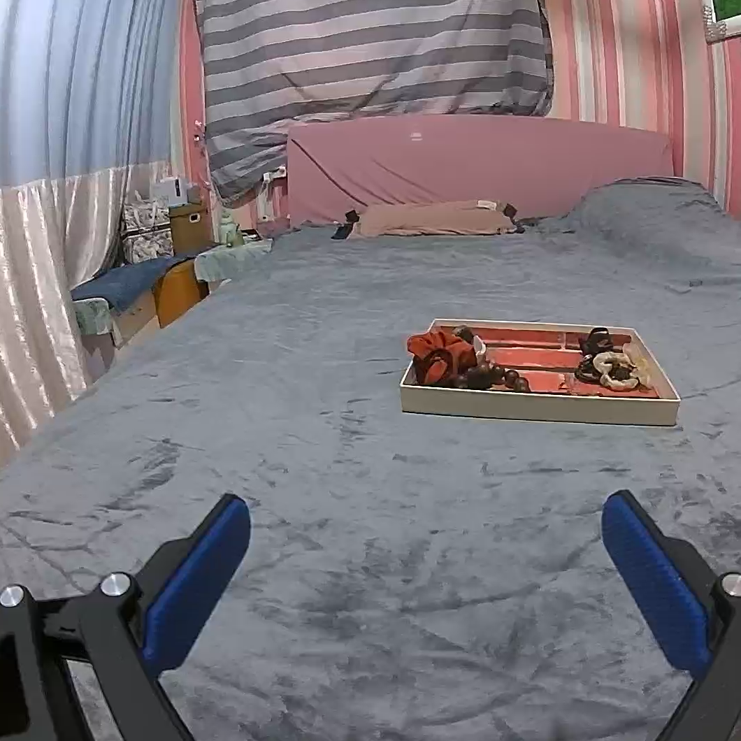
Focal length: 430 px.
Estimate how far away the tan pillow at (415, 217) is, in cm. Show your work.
Actual size: about 67.2 cm
Endpoints: (359, 218), (510, 217)
Size in the image = sqrt((510 - 359)^2 + (218 - 217)^2) = 151 px
Distance from the camera = focal length * actual size / size in the image = 430 * 67.2 / 151 = 191.4 cm
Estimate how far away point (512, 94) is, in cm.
179.9
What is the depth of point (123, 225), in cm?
166.1
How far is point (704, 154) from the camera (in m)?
1.58
